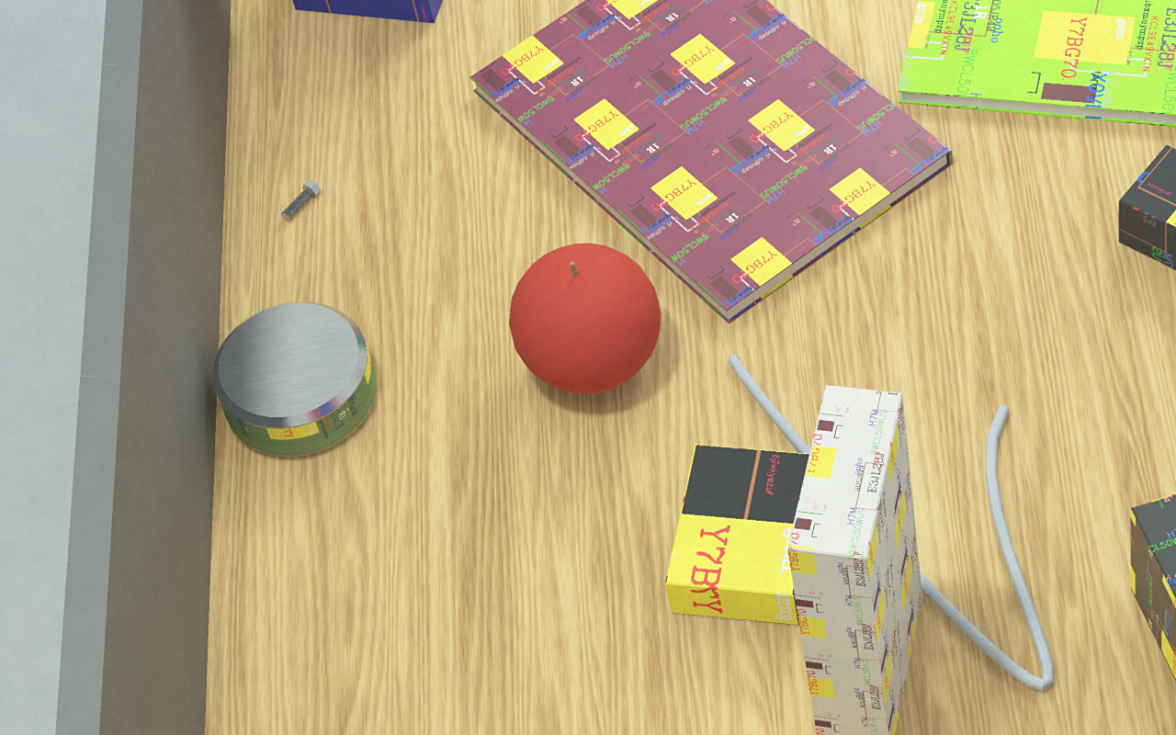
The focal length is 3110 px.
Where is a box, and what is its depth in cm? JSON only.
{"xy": [737, 535], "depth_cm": 157.8}
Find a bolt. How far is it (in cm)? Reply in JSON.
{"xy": [301, 198], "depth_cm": 178.4}
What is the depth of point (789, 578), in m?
1.56
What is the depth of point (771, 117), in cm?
176.4
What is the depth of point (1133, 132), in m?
1.74
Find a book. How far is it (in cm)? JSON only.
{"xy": [712, 136], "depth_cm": 176.2}
